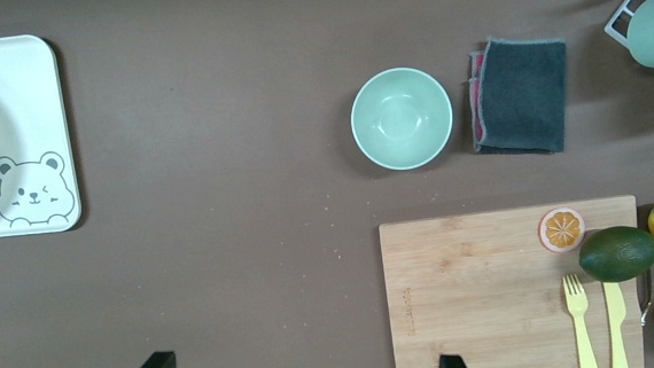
[request] Placing a thin print of this photo face up on a lightbox and looking down, which side would the cream bear tray @ x=15, y=86 appear on: left or right?
[reply] Left
[request] If a crop mistakenly cut the cream bear tray @ x=15, y=86 out of the photo, which half was kept, right or left?
[reply] Right
